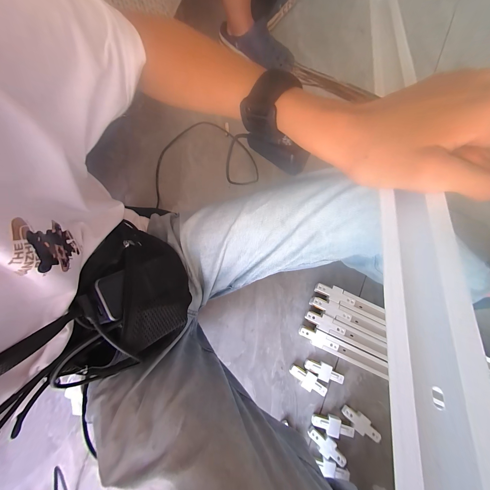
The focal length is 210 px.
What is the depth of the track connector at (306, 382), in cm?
48.6
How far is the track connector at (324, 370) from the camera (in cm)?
49.2
